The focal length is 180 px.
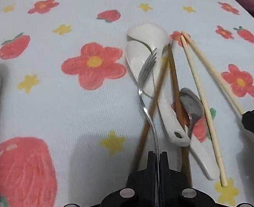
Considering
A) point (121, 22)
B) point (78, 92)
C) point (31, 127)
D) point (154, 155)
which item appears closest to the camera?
point (154, 155)

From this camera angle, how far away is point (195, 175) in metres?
0.136

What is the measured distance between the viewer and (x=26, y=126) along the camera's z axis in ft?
0.493

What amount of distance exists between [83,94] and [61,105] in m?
0.024

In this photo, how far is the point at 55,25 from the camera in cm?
23.2

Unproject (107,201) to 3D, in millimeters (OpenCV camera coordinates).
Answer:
(-10, 43, 72)

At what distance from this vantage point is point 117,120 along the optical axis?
0.160 meters

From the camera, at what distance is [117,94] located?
175 mm

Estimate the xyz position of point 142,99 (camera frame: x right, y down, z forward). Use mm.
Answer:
(15, -3, 172)

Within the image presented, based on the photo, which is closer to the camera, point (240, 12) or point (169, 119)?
point (169, 119)

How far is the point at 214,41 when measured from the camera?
240 millimetres

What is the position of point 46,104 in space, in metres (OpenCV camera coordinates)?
(-0.078, 0.000, 0.164)

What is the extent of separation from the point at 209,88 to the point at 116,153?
0.408ft

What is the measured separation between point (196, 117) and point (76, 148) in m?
0.111

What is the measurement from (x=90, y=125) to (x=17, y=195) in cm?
9.1

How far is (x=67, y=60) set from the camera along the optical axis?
0.640 feet

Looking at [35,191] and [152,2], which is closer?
[35,191]

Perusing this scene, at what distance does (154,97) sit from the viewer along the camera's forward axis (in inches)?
6.71

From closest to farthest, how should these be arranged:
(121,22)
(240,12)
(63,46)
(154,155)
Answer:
(154,155) < (63,46) < (121,22) < (240,12)

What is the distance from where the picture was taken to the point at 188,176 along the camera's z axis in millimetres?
135

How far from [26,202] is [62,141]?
2.44 inches

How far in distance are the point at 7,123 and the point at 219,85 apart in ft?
0.765

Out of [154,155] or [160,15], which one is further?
[160,15]
